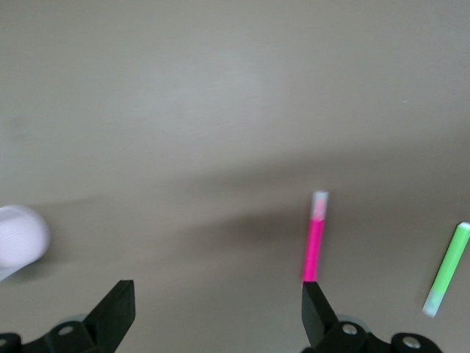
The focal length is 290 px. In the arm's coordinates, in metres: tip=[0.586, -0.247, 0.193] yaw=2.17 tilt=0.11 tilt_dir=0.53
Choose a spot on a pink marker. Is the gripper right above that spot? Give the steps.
Pink marker: pixel (320, 196)
Going straight down, the gripper lands at: (230, 197)
Gap right in the picture ≈ 0.113 m
Gap up in the picture ≈ 0.000 m
Picture right, in the arm's axes = (cos(yaw), sin(yaw)) = (cos(2.17), sin(2.17)) = (-0.564, 0.826)
Picture up, in the arm's axes = (-sin(yaw), cos(yaw)) = (-0.826, -0.564)
Move = gap right × picture right + gap up × picture up = 0.113 × (-0.564, 0.826) + 0.000 × (-0.826, -0.564) = (-0.064, 0.093) m
Goal = tip + move = (0.586, -0.247) + (-0.064, 0.093) = (0.522, -0.154) m
Length of the move = √((-0.064)² + 0.093²) = 0.113 m
Lined up (within 0.02 m)? 0.113 ≥ 0.02, so no
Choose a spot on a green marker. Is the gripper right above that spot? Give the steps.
Green marker: pixel (448, 266)
Going straight down, the gripper lands at: (230, 197)
Gap right in the picture ≈ 0.287 m
Gap up in the picture ≈ -0.099 m
Picture right, in the arm's axes = (cos(yaw), sin(yaw)) = (cos(2.17), sin(2.17)) = (-0.564, 0.826)
Picture up, in the arm's axes = (-sin(yaw), cos(yaw)) = (-0.826, -0.564)
Move = gap right × picture right + gap up × picture up = 0.287 × (-0.564, 0.826) + (-0.099) × (-0.826, -0.564) = (-0.080, 0.293) m
Goal = tip + move = (0.586, -0.247) + (-0.080, 0.293) = (0.506, 0.046) m
Length of the move = √((-0.080)² + 0.293²) = 0.304 m
Lined up (within 0.02 m)? 0.304 ≥ 0.02, so no
